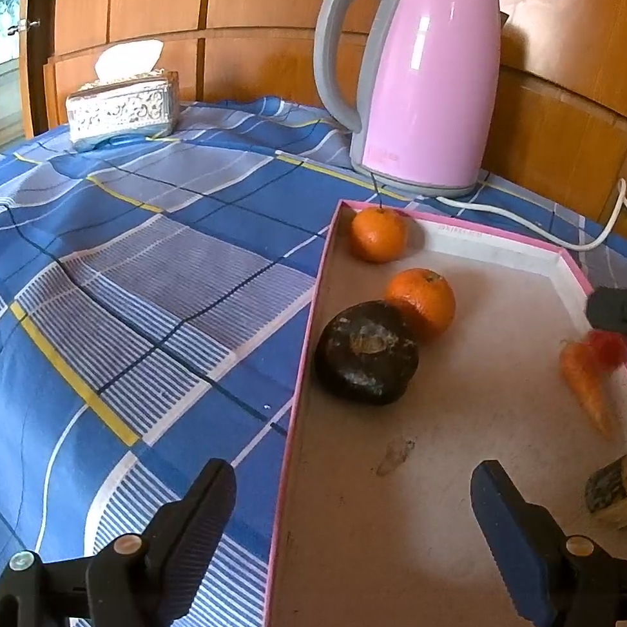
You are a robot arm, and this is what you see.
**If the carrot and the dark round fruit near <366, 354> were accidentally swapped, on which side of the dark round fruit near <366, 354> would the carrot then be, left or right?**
left

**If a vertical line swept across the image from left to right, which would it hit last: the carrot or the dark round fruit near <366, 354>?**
the carrot

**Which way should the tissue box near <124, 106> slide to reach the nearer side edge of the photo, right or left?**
left

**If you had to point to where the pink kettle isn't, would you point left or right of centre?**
left

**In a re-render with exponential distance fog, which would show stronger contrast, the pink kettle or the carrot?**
the carrot

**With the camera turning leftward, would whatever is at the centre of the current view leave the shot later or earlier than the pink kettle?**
later

